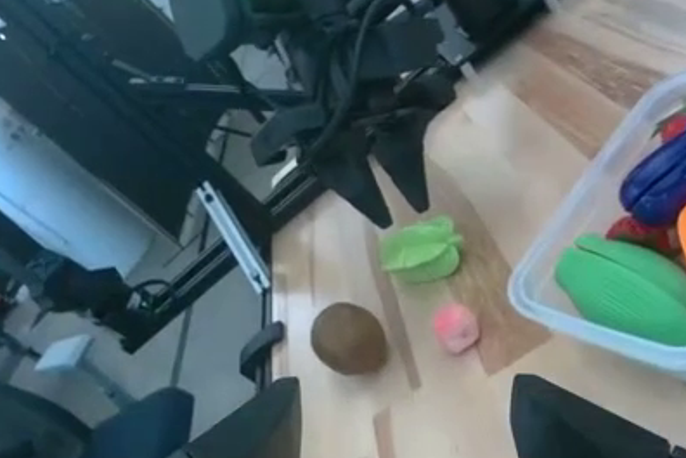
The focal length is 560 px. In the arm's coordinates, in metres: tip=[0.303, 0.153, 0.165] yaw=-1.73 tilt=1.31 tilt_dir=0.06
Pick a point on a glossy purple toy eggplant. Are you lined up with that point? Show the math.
Glossy purple toy eggplant: at (685, 167)
Going straight down, the gripper lands: below the image
Gap right in the image ≈ 0.093 m
Gap up in the image ≈ 0.174 m
Image right, in the arm's axes = (cos(yaw), sin(yaw)) = (cos(-1.73), sin(-1.73)) = (-0.159, -0.987)
Image up, in the arm's axes = (-sin(yaw), cos(yaw)) = (0.987, -0.159)
Move = gap right × image right + gap up × image up = 0.093 × (-0.159, -0.987) + 0.174 × (0.987, -0.159) = (0.157, -0.119) m
New position = tip + move = (0.303, 0.153) + (0.157, -0.119) = (0.460, 0.034) m
Length of the move = √(0.157² + (-0.119)²) = 0.197 m
Lined up (within 0.02 m)? 0.197 ≥ 0.02, so no
